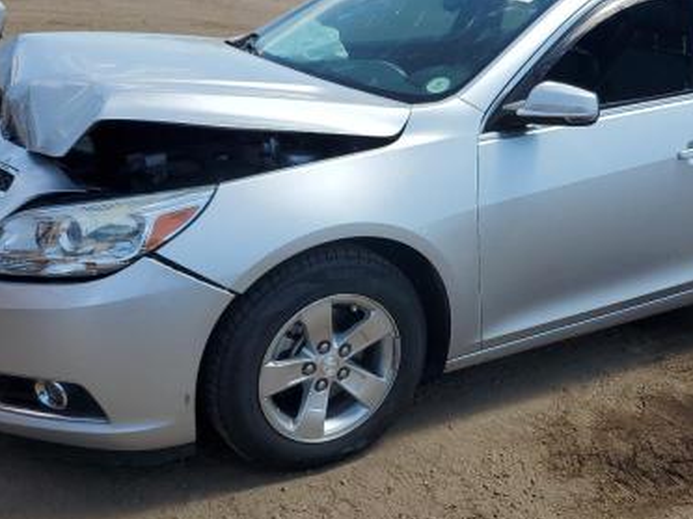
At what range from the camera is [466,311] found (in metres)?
3.28

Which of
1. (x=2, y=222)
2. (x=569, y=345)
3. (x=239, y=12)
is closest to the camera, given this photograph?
(x=2, y=222)

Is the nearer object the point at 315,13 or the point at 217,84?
the point at 217,84

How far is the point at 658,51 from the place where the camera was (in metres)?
3.67

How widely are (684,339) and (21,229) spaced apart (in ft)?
9.19

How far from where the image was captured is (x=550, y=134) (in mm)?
3326

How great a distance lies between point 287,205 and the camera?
290 centimetres

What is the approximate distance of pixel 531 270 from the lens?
11.1 ft

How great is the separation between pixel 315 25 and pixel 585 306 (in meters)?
1.66

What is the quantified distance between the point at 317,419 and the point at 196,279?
25.6 inches

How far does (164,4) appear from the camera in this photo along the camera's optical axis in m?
15.7

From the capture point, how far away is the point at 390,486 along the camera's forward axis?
124 inches

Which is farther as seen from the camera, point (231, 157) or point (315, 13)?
point (315, 13)

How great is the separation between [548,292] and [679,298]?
0.73m

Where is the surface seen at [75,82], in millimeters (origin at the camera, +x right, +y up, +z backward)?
(-836, 550, -3135)

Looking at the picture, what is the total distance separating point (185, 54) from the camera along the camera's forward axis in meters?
3.77

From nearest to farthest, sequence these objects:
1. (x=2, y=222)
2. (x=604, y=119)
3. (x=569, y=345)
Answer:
(x=2, y=222)
(x=604, y=119)
(x=569, y=345)

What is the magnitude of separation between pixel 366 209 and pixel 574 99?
786 mm

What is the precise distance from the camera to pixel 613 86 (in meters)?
3.57

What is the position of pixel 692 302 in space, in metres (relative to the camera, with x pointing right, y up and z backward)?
(1.42, -0.18, -3.93)

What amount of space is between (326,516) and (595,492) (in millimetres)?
864

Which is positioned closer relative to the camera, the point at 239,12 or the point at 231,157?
the point at 231,157

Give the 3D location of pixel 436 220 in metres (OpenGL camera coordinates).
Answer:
(0.29, 0.12, -3.11)
